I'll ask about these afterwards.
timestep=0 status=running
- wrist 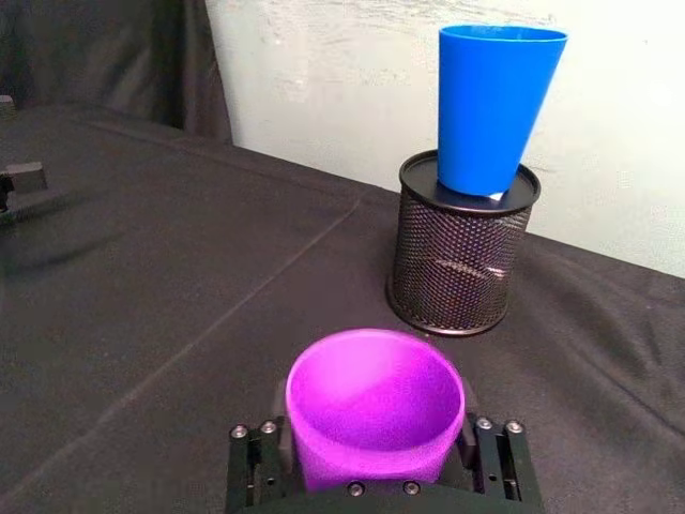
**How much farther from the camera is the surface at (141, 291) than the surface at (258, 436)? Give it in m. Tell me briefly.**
The surface at (141, 291) is farther by 0.179m.

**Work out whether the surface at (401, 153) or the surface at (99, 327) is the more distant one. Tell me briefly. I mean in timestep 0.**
It would be the surface at (401, 153).

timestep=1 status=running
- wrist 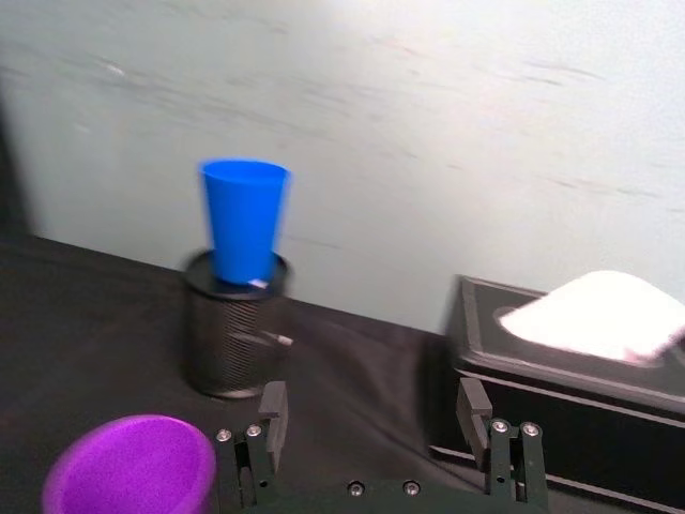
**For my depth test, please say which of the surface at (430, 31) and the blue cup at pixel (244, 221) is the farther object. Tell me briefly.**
The surface at (430, 31), by depth.

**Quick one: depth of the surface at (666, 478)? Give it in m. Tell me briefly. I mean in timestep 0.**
Its depth is about 0.209m.

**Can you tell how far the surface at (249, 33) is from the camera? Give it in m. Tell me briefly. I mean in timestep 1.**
I'd say 0.636m.

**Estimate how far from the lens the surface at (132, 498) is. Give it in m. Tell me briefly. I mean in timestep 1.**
It's roughly 0.202m from the lens.

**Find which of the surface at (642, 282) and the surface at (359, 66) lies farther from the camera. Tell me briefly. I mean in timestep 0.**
The farther one is the surface at (359, 66).

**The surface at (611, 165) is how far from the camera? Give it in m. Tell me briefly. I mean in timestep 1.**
Somewhere near 0.582m.

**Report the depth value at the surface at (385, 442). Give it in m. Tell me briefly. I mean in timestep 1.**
0.322m.

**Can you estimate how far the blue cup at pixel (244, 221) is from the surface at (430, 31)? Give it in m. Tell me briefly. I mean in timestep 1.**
Best guess: 0.446m.

